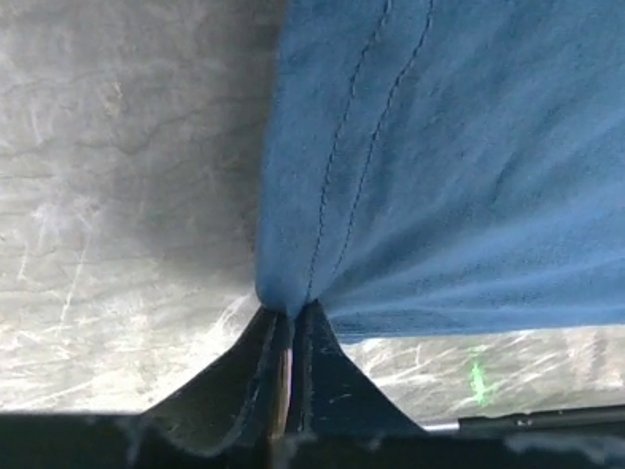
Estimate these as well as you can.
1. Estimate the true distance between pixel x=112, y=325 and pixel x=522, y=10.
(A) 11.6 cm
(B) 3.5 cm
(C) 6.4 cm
(A)
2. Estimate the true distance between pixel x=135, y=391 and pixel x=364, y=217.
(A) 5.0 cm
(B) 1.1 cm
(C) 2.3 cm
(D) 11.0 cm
(D)
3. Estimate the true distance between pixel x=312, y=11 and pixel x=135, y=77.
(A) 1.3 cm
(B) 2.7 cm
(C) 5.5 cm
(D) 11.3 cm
(B)
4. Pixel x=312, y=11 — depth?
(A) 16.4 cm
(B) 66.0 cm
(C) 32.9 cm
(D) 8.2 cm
(D)
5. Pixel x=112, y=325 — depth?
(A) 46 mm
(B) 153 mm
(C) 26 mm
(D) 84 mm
(B)
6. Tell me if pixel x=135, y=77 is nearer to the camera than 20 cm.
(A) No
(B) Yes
(B)
